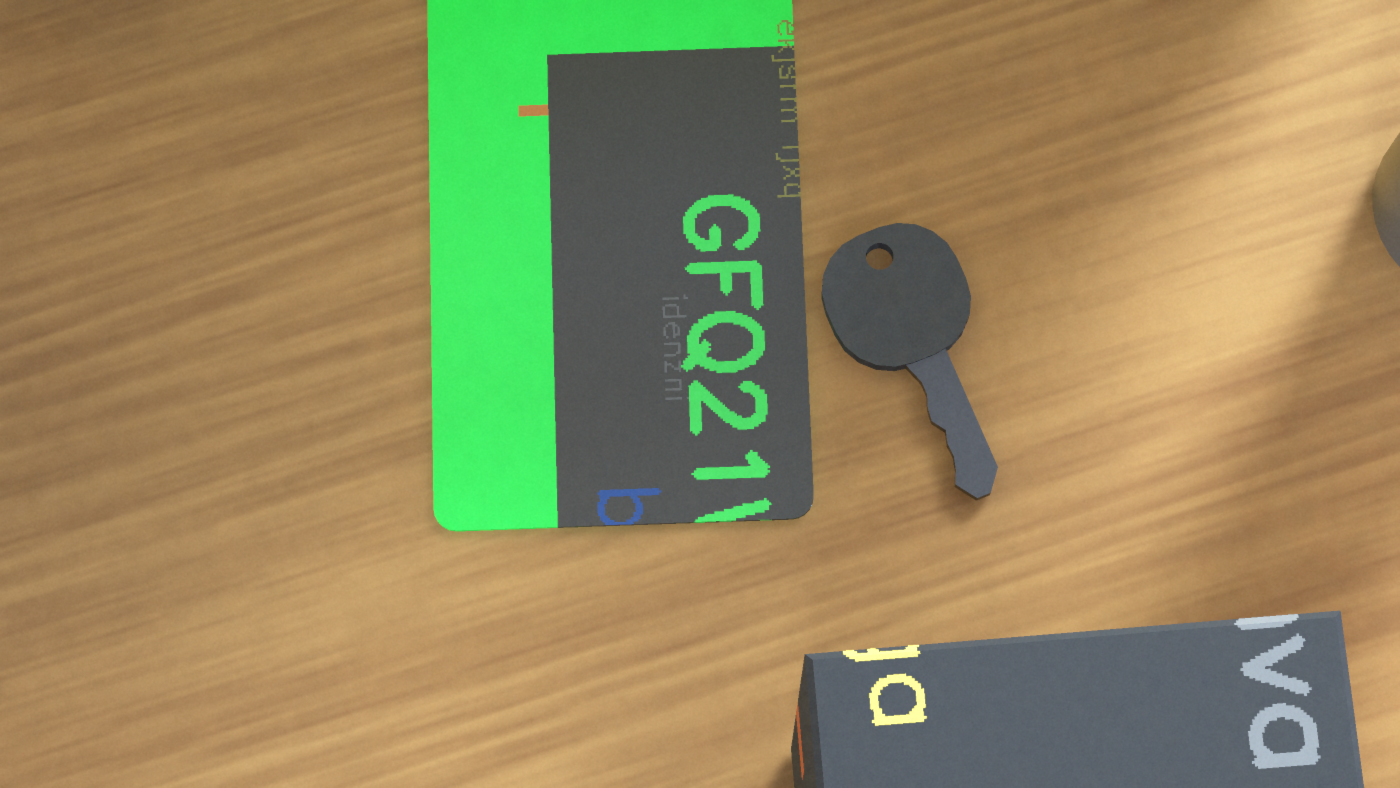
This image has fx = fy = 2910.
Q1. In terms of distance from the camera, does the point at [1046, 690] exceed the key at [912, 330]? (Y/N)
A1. N

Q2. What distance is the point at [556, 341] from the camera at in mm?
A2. 418

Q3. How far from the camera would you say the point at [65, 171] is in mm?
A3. 426

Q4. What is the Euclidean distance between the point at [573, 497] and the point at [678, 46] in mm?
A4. 69

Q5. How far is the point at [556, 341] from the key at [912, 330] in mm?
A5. 51

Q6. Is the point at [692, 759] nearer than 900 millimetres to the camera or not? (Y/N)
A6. Y

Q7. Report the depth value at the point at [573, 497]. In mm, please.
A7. 413

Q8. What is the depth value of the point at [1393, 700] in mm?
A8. 405

